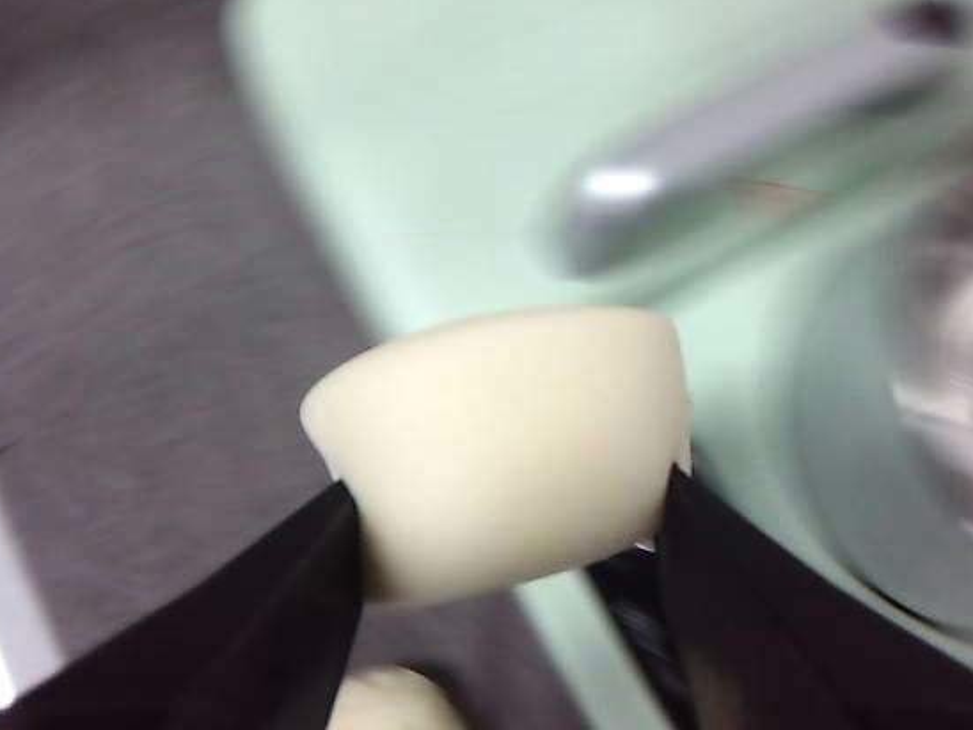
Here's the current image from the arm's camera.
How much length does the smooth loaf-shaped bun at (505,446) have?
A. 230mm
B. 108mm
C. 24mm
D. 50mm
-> D. 50mm
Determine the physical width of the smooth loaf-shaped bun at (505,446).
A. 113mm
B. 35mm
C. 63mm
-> B. 35mm
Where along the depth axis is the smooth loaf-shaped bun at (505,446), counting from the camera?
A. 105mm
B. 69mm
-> A. 105mm
